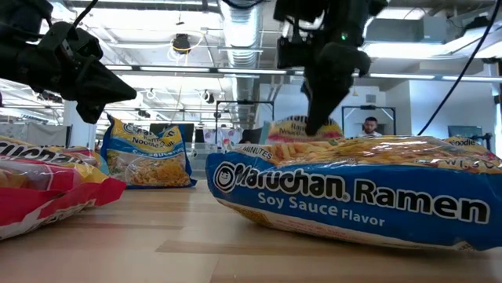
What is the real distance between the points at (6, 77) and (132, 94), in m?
0.17
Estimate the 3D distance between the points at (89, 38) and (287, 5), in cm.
31.4
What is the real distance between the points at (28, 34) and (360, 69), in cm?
47.6
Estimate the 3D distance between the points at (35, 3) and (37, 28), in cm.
3.5
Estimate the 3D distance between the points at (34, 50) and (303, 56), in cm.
39.0
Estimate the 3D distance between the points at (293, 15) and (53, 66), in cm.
33.3
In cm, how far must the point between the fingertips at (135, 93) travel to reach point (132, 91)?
0.7
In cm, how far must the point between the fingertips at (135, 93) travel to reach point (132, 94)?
0.7
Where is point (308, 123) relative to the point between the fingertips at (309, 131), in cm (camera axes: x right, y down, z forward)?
-0.3, -1.1, -0.7
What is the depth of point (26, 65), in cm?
36.3
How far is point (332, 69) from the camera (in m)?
0.32
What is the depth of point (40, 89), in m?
0.39
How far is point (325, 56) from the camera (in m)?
0.28
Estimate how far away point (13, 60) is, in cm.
36.0
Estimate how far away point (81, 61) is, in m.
0.38
